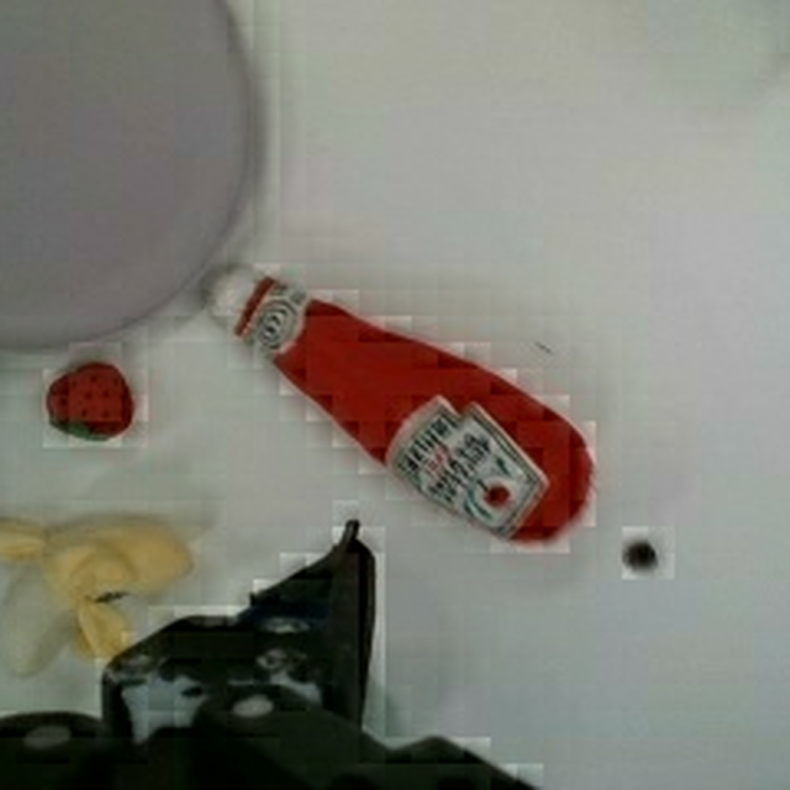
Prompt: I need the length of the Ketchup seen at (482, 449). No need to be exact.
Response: 0.23 metres.

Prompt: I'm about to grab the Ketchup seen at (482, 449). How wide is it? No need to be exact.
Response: 0.06 metres.

